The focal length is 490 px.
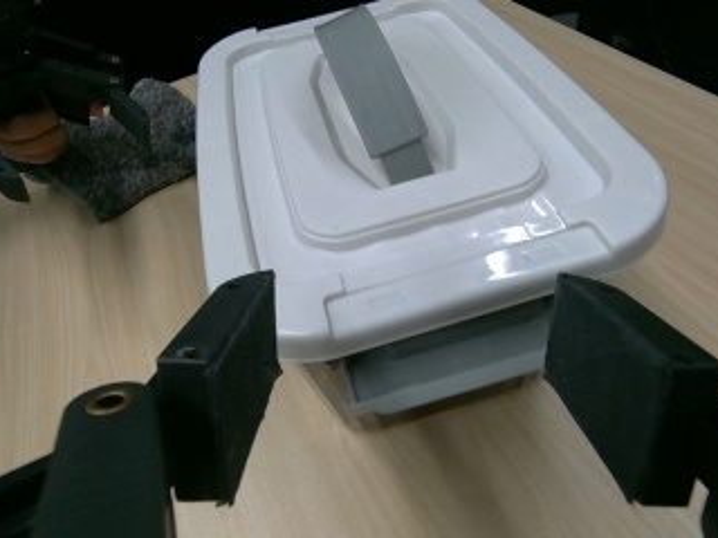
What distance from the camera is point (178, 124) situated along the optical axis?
44.5 cm

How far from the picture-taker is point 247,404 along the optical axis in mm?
83

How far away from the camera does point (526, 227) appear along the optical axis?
0.167 metres

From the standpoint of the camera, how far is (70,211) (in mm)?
437

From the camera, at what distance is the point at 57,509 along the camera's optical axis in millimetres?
49

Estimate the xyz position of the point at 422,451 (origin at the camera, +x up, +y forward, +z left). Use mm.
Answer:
(-95, 252, -33)

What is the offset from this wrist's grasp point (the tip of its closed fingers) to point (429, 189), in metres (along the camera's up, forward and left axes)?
(0.036, 0.071, -0.016)

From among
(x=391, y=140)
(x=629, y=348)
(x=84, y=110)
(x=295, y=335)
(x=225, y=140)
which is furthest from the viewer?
(x=84, y=110)

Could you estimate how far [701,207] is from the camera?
0.331m

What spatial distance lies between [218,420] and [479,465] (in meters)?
0.206

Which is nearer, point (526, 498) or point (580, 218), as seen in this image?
point (580, 218)

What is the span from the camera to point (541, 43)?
509 mm

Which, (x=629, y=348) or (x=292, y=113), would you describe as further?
(x=292, y=113)

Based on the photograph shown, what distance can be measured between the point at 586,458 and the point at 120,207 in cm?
39.2

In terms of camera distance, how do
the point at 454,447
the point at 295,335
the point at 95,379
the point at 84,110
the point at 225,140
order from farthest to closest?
the point at 84,110 > the point at 95,379 > the point at 454,447 > the point at 225,140 > the point at 295,335

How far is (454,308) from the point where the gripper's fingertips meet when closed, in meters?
0.045

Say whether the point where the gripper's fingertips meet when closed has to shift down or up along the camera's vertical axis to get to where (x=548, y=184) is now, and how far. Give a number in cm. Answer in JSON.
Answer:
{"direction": "up", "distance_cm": 3.8}

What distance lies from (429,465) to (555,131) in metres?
0.170

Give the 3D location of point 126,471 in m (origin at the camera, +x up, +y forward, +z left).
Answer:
(-0.022, 0.054, 0.025)

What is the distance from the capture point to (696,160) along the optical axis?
0.362 metres

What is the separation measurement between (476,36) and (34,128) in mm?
322

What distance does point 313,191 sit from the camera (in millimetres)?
192

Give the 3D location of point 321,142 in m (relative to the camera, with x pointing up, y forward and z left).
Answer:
(0.055, 0.213, 0.016)

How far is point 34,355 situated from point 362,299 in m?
0.290

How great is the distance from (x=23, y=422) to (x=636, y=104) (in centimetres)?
52.1

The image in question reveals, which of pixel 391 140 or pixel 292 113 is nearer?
pixel 391 140

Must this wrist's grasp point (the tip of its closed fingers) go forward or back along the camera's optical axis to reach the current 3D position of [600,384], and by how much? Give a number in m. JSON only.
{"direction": "back", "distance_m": 0.029}
